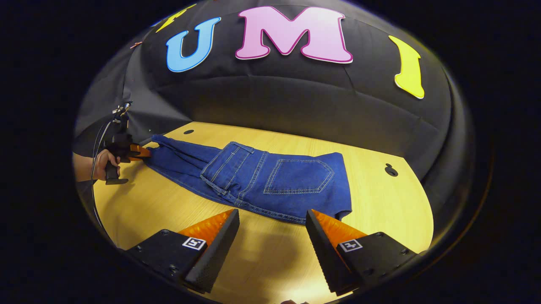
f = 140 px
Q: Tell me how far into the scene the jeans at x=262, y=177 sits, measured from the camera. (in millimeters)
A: 282
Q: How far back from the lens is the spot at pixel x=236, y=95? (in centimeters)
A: 49.0
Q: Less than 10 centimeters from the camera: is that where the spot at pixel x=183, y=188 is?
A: no
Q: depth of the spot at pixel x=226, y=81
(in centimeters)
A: 45.1
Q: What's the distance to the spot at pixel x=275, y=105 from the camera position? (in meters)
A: 0.467
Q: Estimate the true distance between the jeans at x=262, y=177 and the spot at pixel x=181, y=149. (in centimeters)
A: 29.8
